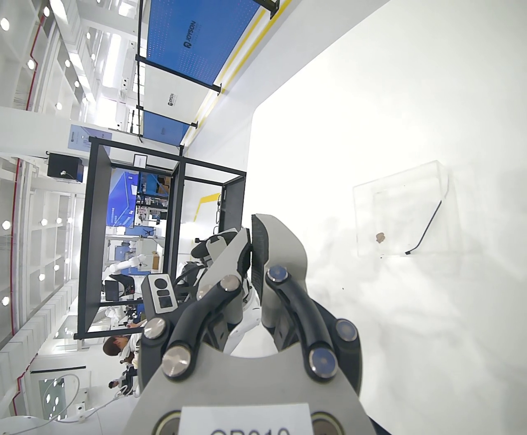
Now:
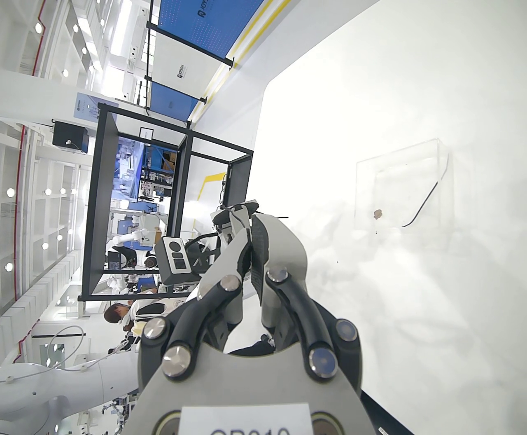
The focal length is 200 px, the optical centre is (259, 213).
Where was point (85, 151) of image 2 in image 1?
[80, 181]
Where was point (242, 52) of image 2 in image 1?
[229, 78]
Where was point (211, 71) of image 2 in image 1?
[200, 98]
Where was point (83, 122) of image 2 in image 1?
[78, 152]
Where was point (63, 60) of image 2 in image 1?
[56, 93]
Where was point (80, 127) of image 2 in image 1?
[74, 158]
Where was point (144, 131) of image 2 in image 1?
[138, 157]
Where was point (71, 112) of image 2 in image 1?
[65, 143]
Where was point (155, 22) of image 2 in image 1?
[144, 54]
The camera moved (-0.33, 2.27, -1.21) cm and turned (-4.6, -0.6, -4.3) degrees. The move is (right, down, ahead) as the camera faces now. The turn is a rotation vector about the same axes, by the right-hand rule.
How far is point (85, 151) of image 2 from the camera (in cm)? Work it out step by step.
Same point in image 1: (80, 181)
Lens distortion: too large to triangulate
Estimated depth ≈ 422.8 cm
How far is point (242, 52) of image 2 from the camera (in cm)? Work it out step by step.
Same point in image 1: (229, 78)
Lens distortion: too large to triangulate
Estimated depth ≈ 278.9 cm
